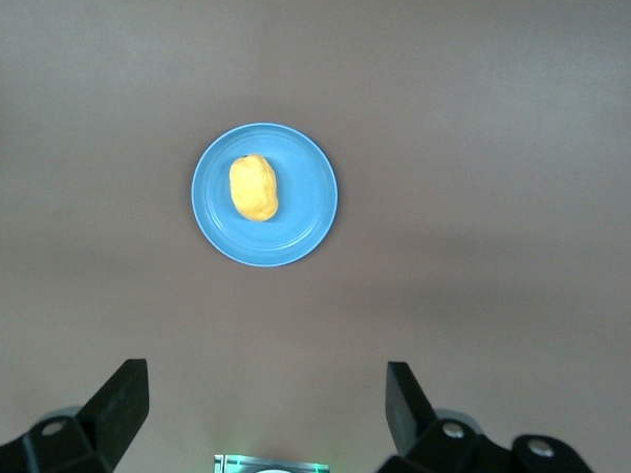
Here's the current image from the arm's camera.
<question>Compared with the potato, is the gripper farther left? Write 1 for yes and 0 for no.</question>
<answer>0</answer>
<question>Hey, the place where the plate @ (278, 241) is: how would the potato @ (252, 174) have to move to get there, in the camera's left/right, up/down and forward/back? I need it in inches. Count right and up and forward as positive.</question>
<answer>[1.2, -3.5, 2.4]</answer>
